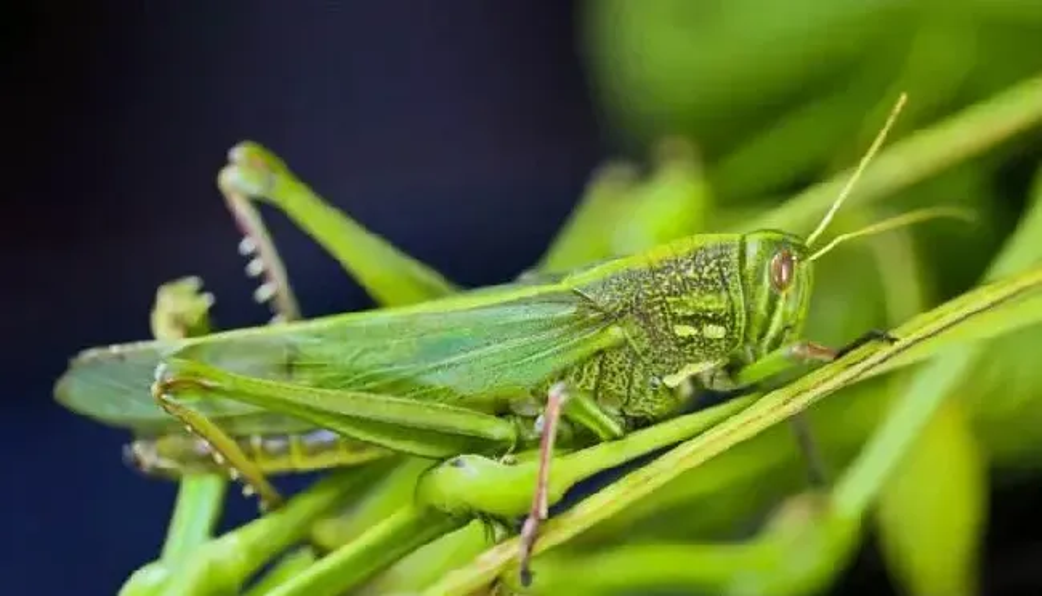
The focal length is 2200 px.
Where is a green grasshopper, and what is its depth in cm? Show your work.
Position in the image: (494, 353)
Edge pixels: (64, 398), (936, 212)
Size in pixels = √((936 − 64)² + (398 − 212)²) = 892 px
Real size ≈ 6.4 cm
Distance from the camera = focal length × real size / size in pixels = 2200 × 6.4 / 892 = 15.8 cm
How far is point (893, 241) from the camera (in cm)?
19.0
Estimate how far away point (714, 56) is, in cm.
21.6
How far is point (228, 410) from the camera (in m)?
0.16
